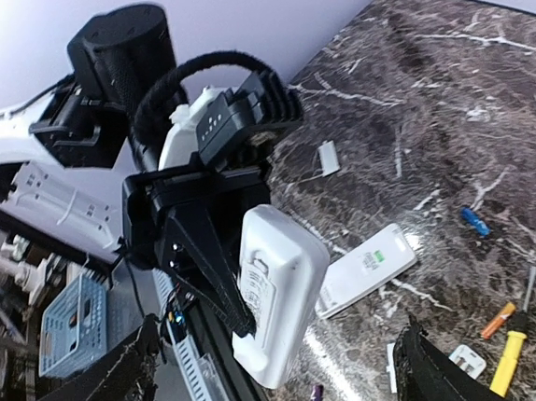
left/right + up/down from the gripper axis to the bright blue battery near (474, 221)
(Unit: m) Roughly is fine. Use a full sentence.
To center the bright blue battery near (474, 221) on the tool axis, the gripper moves 0.22 meters to the right and 0.08 meters down.
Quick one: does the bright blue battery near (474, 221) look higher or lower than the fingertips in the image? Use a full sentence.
The bright blue battery near (474, 221) is higher in the image.
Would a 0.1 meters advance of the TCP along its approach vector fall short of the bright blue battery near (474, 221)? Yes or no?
yes
